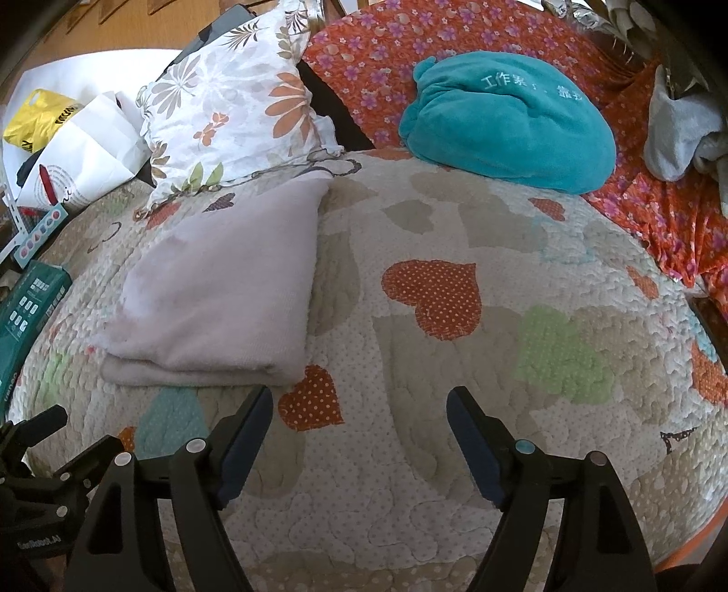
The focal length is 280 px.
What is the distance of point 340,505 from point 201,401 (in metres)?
0.117

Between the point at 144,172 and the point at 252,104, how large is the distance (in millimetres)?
456

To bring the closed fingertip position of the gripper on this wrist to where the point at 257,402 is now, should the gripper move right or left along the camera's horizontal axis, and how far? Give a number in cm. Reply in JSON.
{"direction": "left", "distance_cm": 3.9}

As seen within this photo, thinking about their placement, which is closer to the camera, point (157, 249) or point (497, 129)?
point (157, 249)

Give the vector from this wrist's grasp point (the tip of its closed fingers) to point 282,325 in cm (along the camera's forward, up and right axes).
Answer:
(2.3, 3.0, -4.5)

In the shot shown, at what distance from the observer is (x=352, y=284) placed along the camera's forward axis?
0.760ft

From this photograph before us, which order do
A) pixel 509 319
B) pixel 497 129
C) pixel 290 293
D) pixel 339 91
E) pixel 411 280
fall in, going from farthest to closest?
pixel 339 91, pixel 497 129, pixel 411 280, pixel 509 319, pixel 290 293

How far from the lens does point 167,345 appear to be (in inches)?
6.54

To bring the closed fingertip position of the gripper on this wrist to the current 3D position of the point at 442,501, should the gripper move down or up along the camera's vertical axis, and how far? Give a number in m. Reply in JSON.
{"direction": "down", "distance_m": 0.059}

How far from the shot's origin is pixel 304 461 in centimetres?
13.7

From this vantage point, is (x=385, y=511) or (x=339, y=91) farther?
(x=339, y=91)

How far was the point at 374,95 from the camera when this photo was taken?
433mm

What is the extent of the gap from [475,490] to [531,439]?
0.150 ft

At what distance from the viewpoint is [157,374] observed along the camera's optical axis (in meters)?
0.171

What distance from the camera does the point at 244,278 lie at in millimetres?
182

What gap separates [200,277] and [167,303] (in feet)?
0.125

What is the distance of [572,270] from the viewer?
0.740ft

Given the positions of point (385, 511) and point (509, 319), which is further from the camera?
point (509, 319)

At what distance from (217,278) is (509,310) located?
0.739ft

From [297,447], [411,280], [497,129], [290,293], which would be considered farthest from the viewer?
[497,129]

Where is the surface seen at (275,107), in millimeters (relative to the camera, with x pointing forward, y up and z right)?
(380, 363, -150)

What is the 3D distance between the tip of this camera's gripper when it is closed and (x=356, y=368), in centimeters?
4.9

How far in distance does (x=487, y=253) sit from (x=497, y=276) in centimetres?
3.4

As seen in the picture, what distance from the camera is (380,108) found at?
0.454m

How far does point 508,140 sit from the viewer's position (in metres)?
0.288

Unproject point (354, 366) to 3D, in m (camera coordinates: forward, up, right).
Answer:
(0.179, -0.034, -0.004)

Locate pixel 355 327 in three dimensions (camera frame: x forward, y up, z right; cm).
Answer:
(20.2, -1.0, -0.4)
